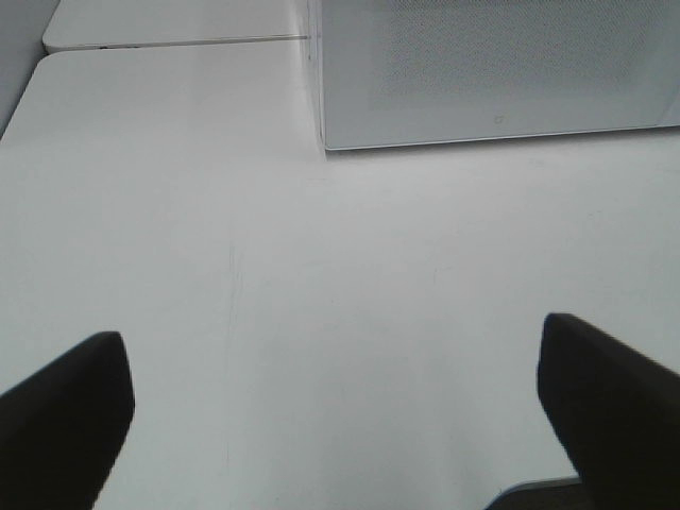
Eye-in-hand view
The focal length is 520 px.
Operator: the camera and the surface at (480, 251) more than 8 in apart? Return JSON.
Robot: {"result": true}
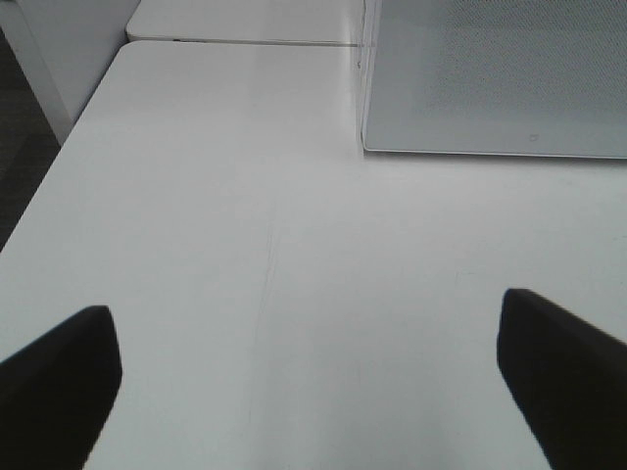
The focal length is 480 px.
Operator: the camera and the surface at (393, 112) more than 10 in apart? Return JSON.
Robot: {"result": true}
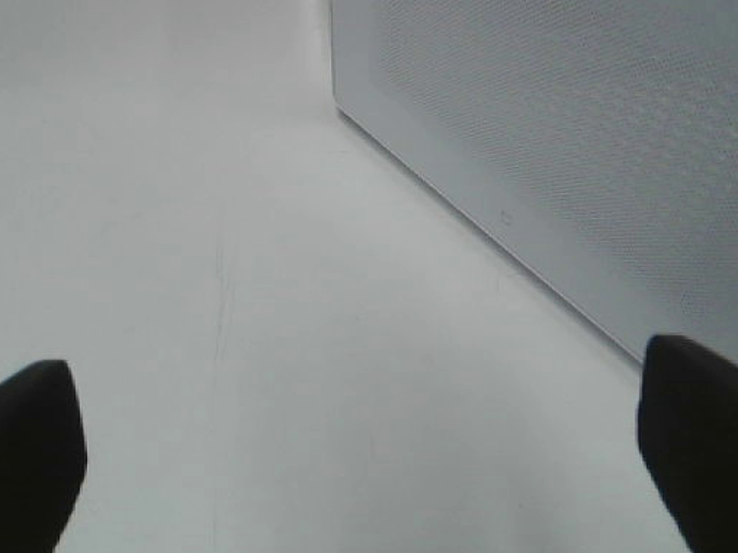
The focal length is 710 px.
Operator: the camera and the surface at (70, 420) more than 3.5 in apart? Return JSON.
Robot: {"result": true}
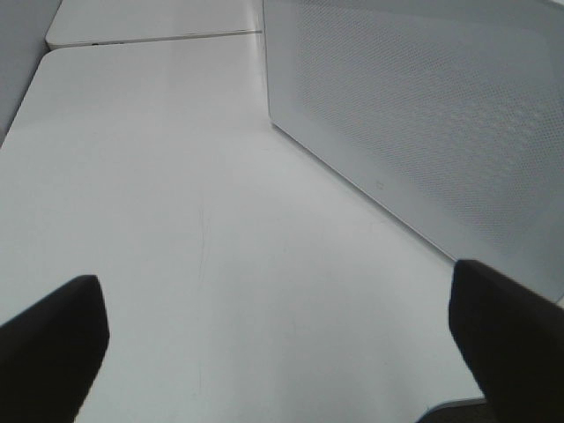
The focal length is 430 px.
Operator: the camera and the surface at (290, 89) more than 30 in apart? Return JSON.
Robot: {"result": false}
